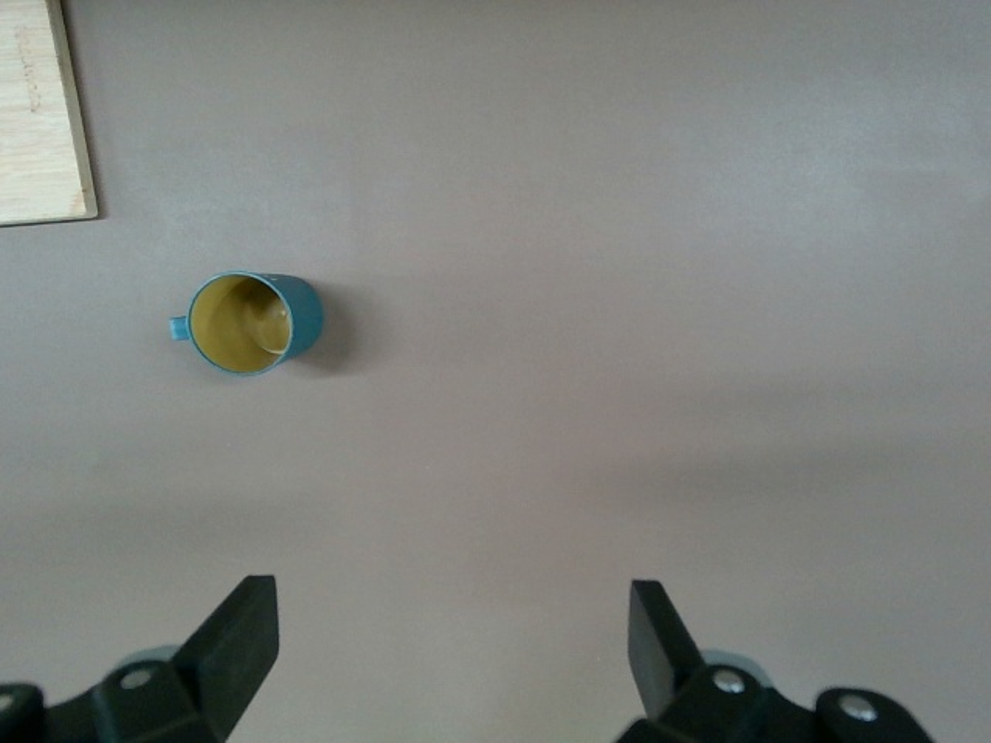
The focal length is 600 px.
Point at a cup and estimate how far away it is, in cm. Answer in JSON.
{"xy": [250, 321], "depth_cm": 55.3}
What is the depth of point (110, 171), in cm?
53.3
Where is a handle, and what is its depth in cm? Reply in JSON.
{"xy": [180, 328], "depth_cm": 47.5}
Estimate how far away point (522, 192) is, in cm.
53.8
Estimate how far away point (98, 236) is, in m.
0.543
